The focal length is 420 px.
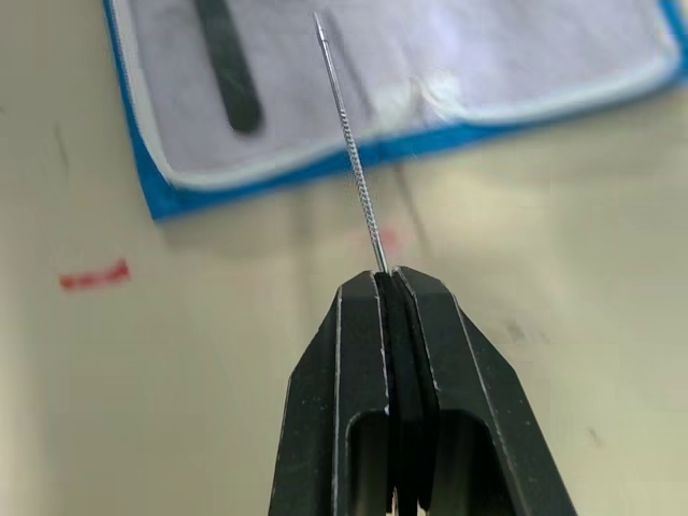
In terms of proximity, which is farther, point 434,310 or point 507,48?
point 507,48

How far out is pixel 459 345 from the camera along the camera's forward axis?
0.065m

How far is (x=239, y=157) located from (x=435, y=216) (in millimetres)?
69

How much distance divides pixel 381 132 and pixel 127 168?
0.285 ft

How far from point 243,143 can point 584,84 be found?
123 millimetres

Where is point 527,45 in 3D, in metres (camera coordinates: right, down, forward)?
(0.066, -0.075, 0.149)

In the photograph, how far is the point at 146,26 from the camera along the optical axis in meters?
0.138

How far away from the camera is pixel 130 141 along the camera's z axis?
141mm

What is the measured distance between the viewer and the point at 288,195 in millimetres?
140

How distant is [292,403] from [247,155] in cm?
9.7

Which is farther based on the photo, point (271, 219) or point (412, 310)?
point (271, 219)

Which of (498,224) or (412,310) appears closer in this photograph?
(412,310)

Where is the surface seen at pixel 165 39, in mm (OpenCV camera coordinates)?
(-60, -72, 139)

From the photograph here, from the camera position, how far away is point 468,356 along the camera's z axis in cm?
6.4

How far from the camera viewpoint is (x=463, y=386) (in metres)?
0.059

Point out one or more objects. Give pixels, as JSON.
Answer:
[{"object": "thin steel probe", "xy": [350, 152]}]

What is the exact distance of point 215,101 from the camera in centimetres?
13.8

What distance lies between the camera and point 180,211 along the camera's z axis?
140mm
